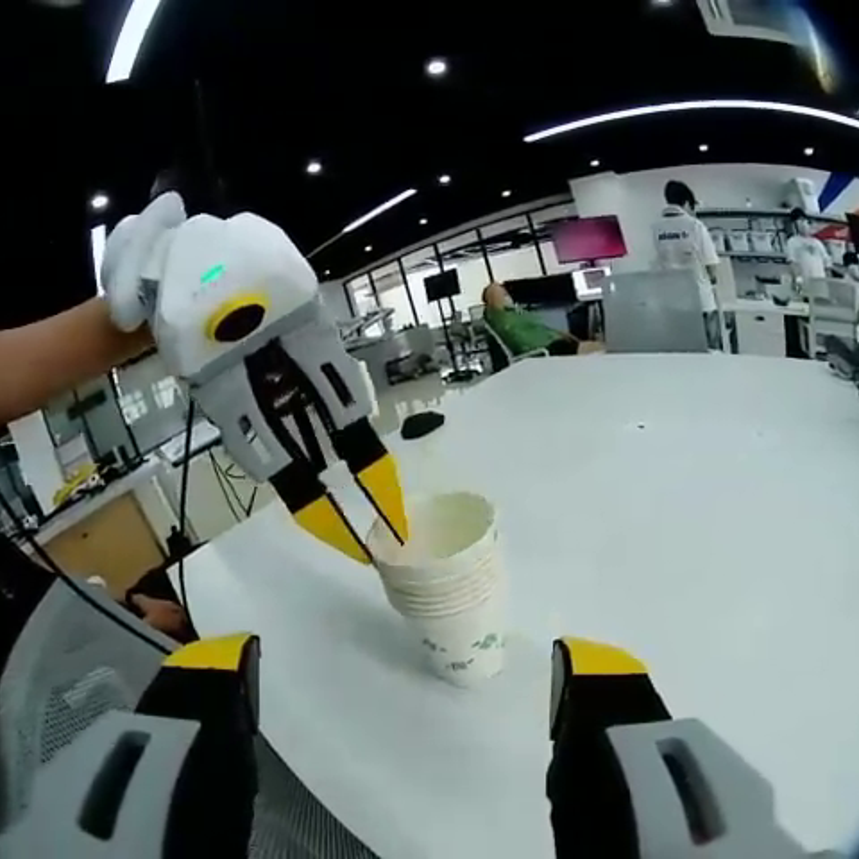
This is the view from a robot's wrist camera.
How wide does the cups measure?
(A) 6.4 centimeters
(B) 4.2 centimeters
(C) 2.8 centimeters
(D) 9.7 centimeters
A
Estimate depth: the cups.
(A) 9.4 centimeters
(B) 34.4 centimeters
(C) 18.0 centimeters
C
